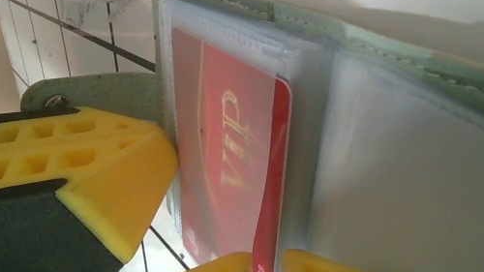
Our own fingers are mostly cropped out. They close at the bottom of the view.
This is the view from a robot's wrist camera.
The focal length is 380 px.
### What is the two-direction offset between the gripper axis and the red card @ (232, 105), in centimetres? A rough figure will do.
1 cm to the left; 4 cm up

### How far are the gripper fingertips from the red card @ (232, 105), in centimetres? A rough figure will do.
4 cm

